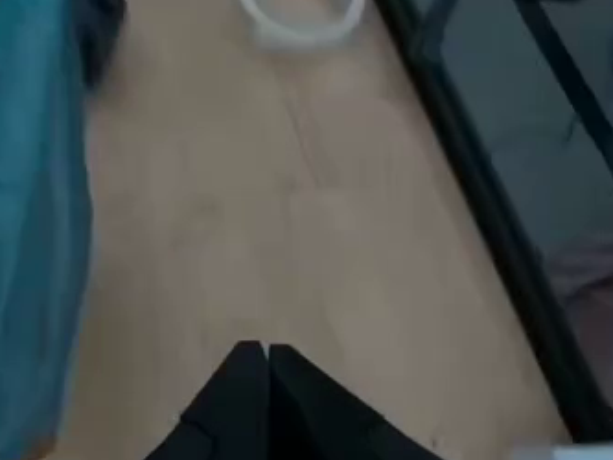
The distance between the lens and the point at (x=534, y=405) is 409 mm.
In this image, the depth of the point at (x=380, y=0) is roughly 504 mm.
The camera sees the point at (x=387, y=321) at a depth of 406 mm.
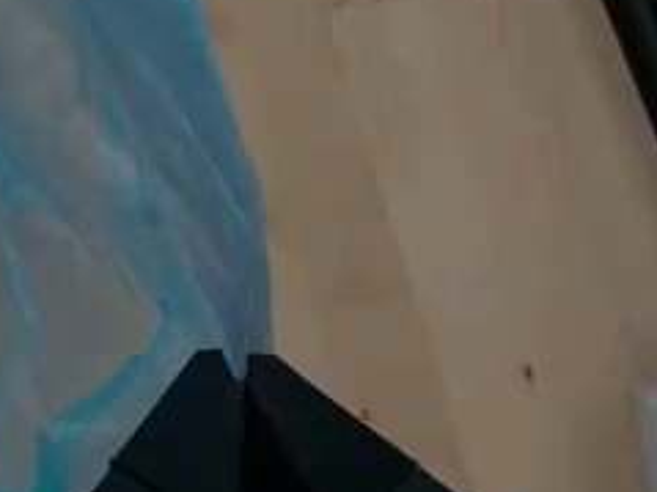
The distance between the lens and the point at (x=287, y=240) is 394 mm.
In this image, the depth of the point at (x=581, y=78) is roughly 438 mm.
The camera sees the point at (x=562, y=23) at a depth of 444 mm.
